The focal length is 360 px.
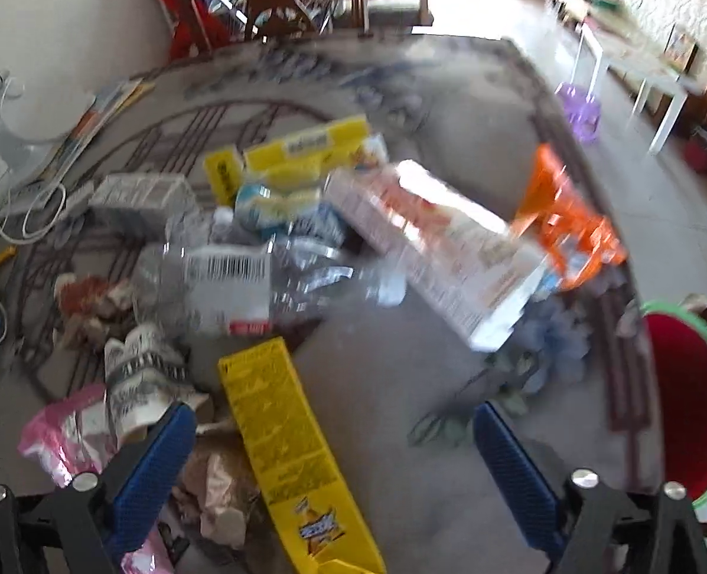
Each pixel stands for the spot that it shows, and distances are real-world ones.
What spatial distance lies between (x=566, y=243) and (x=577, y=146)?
8.72 inches

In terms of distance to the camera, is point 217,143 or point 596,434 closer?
point 596,434

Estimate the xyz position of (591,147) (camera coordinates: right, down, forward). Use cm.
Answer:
(118.7, -70.5, 142.6)

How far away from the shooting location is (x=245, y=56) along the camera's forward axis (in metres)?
0.523

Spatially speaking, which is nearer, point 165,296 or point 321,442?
point 321,442

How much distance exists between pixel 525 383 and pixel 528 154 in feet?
0.781

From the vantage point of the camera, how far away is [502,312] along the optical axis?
0.608 ft

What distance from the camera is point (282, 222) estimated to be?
24.7 centimetres

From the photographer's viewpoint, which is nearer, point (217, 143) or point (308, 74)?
point (217, 143)

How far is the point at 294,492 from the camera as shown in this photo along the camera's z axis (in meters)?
0.140

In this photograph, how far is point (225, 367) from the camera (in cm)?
17.9

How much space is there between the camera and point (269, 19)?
61.9 centimetres

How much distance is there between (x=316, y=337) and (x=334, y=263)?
0.054 metres

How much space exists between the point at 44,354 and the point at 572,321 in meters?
0.470

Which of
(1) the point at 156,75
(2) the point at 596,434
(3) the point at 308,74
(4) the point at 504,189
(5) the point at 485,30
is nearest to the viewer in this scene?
(2) the point at 596,434

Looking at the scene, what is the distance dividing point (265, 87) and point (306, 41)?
0.174 meters

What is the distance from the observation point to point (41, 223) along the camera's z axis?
1.201ft

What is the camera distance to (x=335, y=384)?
0.750 ft

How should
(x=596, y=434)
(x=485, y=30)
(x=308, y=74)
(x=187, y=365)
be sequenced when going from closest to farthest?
(x=596, y=434) → (x=187, y=365) → (x=308, y=74) → (x=485, y=30)

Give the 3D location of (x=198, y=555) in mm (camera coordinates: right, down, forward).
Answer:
(-89, 156, 154)

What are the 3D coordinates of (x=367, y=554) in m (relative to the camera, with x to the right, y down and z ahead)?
(0.008, 0.113, 0.124)

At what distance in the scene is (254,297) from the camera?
203mm

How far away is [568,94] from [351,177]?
5.552 feet
